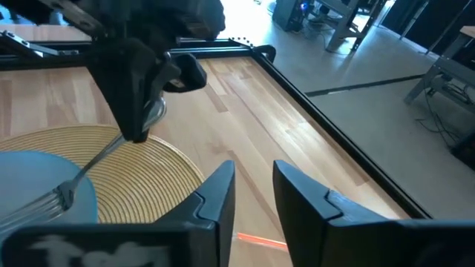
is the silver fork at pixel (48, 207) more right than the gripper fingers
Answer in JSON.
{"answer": false}

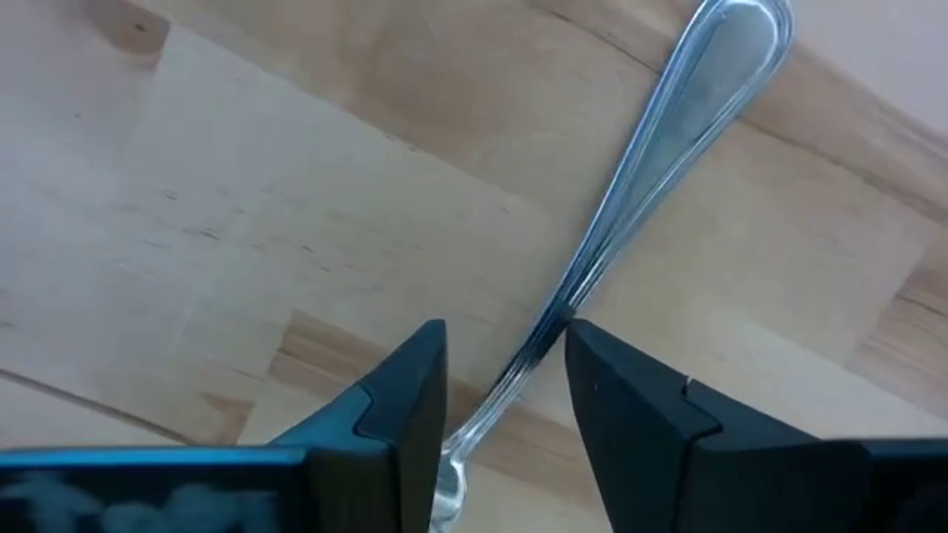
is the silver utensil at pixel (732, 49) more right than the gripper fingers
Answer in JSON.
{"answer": true}

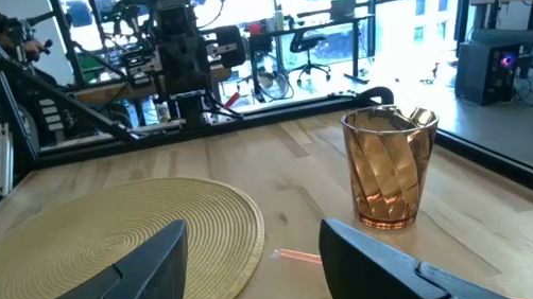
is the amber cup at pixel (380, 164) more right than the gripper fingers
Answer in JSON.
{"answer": true}

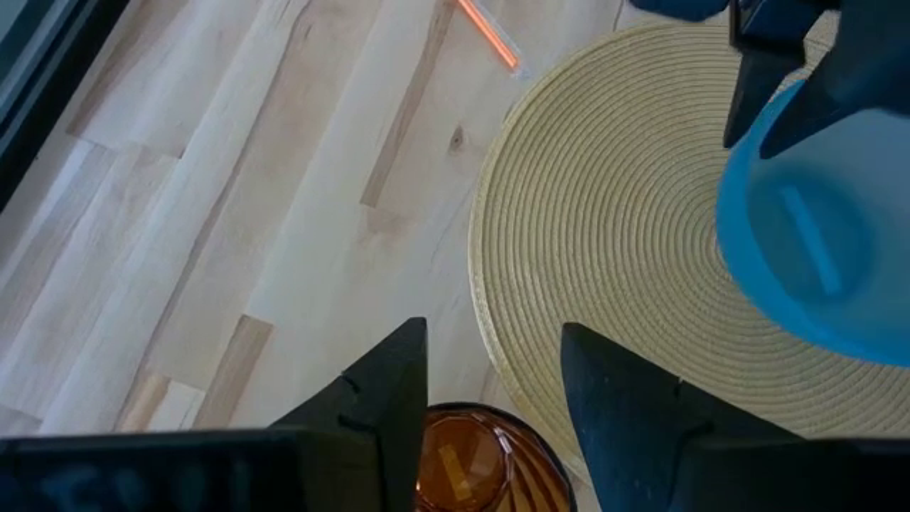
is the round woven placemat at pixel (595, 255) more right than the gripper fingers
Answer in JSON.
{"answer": true}

